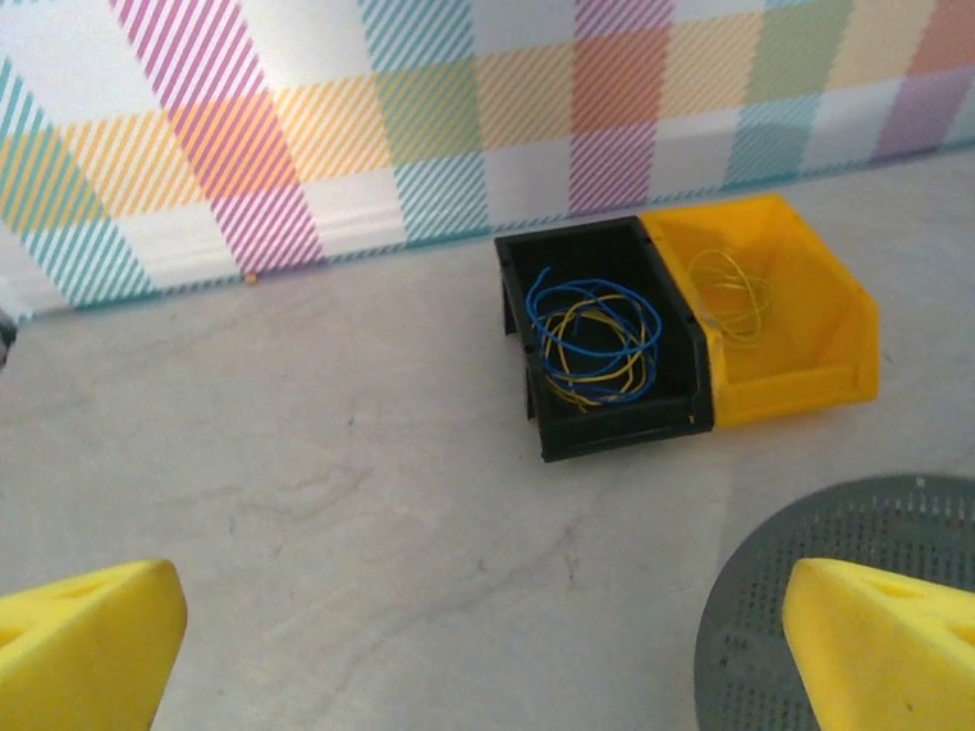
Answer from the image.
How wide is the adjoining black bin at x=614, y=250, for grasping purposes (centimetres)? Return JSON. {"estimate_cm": 12.0}
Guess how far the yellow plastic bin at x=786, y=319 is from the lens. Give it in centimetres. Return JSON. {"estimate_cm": 48.6}
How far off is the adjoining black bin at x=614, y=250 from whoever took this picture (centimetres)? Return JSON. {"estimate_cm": 49.4}
